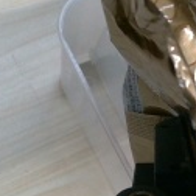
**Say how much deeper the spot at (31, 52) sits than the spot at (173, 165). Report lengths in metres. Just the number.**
0.197

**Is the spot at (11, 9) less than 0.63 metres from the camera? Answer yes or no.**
Yes

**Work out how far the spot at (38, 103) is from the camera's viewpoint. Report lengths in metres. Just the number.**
0.267

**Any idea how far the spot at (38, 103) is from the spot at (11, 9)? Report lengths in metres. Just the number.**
0.076

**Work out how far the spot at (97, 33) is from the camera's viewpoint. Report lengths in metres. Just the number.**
0.245

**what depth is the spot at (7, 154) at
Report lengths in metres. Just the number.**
0.253

